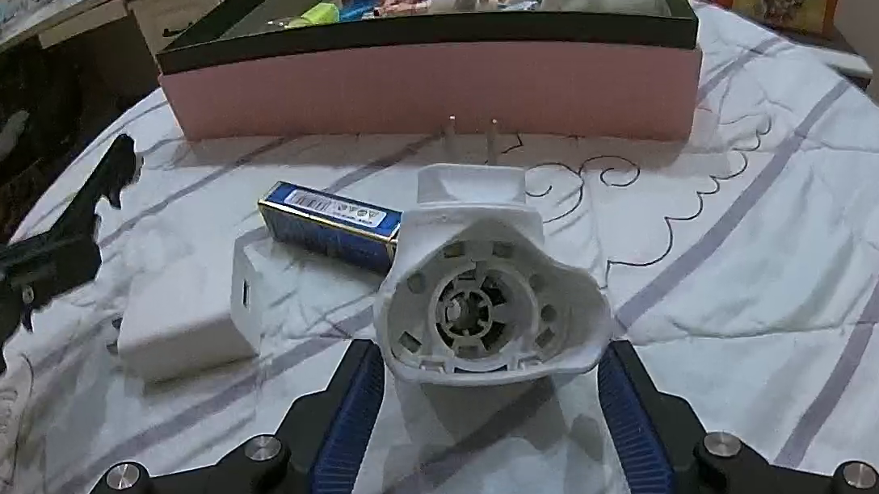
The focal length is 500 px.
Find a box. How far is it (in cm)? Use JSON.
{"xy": [356, 232], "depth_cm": 16.3}
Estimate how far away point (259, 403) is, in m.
0.14
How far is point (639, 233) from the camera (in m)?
0.17
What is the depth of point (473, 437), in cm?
12.4
